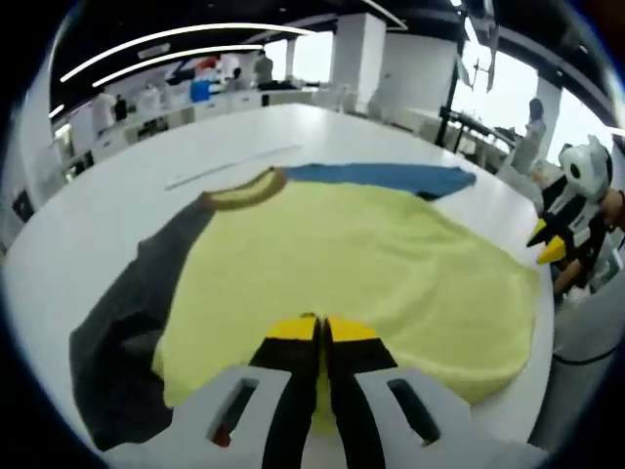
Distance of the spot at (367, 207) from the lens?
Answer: About 0.257 m.
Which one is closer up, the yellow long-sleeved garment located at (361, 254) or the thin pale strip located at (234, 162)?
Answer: That's the yellow long-sleeved garment.
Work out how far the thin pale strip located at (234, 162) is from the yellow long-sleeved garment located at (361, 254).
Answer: Looks like 0.288 m.
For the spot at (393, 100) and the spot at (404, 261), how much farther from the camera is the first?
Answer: 3.742 m farther.
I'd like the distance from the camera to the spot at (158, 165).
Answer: Estimated at 0.348 m.
